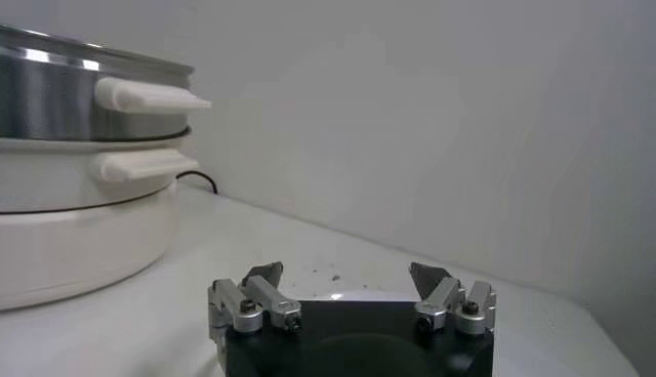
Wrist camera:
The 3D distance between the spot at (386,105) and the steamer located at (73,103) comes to 39.3 centimeters.
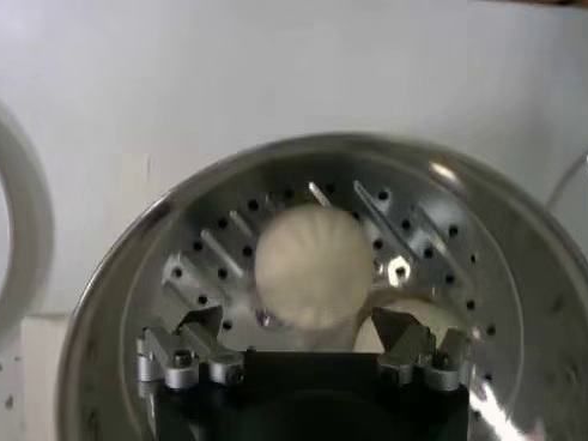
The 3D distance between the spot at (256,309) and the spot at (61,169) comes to 26.8 centimeters.
